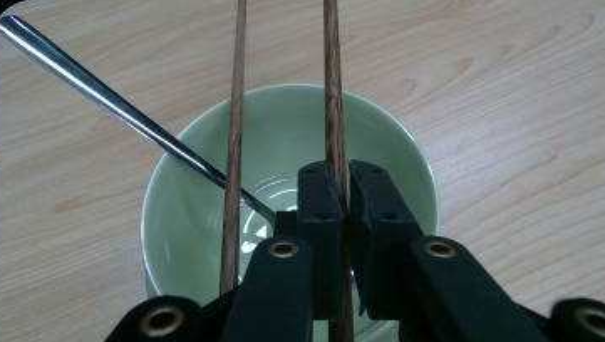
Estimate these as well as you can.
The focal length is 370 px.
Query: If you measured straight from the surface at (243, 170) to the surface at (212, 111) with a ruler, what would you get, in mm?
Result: 40 mm
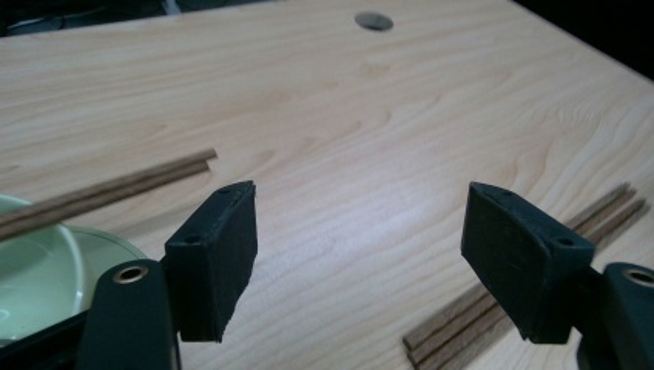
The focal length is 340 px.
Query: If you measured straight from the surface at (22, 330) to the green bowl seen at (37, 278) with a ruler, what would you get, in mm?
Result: 26 mm
